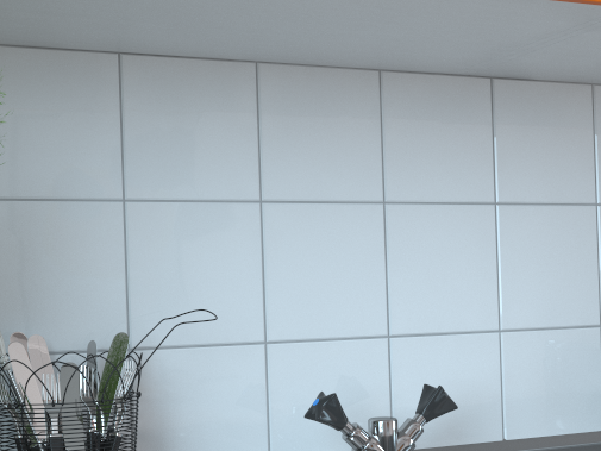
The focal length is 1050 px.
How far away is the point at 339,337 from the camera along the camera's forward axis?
1432 millimetres

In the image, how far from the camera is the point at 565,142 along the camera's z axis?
5.32 feet

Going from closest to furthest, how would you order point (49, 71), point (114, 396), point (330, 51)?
point (114, 396) < point (49, 71) < point (330, 51)

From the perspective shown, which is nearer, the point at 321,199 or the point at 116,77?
the point at 116,77

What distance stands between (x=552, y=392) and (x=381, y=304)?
0.32 meters

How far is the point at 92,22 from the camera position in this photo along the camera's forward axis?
1.19 m

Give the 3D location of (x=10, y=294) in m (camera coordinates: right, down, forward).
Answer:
(-0.35, 0.08, 1.25)

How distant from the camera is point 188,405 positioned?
1331mm

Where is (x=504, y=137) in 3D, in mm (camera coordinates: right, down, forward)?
(298, -128, 1574)

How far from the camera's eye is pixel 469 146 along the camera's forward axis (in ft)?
5.08

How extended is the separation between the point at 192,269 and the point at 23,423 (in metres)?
0.34

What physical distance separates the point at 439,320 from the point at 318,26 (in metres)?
0.48

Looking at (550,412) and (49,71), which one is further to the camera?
(550,412)

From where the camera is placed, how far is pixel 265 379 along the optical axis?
138cm

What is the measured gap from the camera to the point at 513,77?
1.59m

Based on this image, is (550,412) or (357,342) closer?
(357,342)

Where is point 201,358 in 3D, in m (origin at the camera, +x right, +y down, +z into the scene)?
(-0.13, 0.17, 1.34)

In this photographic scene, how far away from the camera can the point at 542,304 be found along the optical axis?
1580 mm

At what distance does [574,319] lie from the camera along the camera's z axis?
63.2 inches

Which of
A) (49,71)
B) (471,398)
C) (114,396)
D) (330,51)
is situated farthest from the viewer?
(471,398)

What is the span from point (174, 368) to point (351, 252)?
0.30 m

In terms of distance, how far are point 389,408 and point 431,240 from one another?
0.25 metres

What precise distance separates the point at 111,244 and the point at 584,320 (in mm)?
745
